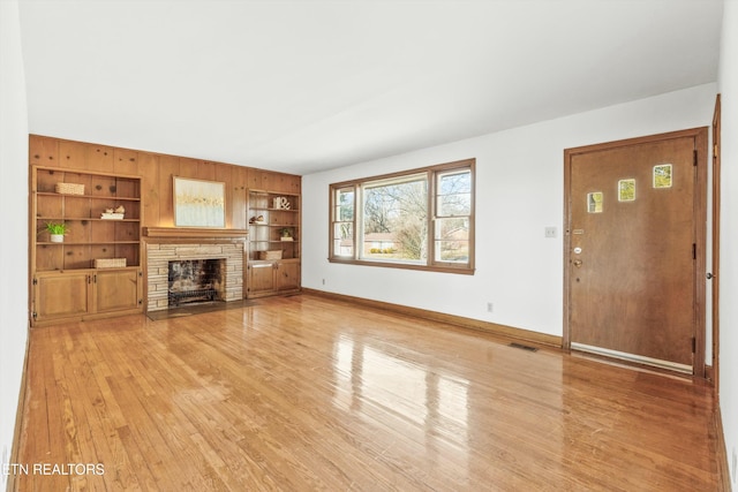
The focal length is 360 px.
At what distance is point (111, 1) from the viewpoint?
2.14 meters

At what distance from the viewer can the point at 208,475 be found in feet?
5.97

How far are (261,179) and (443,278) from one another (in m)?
4.28

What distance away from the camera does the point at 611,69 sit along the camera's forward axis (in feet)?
9.59

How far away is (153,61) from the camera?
112 inches

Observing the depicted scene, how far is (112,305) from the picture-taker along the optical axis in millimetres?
5352

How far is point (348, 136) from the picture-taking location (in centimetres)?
480

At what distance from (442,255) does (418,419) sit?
322cm

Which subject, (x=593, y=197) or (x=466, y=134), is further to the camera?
(x=466, y=134)

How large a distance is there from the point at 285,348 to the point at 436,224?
285 cm

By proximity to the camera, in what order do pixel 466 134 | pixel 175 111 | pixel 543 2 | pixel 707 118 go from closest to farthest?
pixel 543 2 → pixel 707 118 → pixel 175 111 → pixel 466 134

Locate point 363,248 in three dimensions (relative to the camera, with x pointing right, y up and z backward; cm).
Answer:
(-10, -4, -668)

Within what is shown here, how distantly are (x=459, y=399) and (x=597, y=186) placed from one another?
108 inches

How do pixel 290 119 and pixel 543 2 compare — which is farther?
pixel 290 119

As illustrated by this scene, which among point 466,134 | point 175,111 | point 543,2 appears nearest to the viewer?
point 543,2

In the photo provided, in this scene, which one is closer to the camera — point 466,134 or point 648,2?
point 648,2

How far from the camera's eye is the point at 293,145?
5316 millimetres

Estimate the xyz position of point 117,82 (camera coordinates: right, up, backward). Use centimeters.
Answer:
(-226, 147, -320)

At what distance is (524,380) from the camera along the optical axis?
10.1 ft

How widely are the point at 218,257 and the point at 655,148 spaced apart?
6.45 metres

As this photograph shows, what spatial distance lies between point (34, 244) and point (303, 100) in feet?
13.7

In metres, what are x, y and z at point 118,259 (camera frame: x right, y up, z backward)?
(-3.80, -0.21, -5.41)

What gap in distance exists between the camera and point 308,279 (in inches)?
305
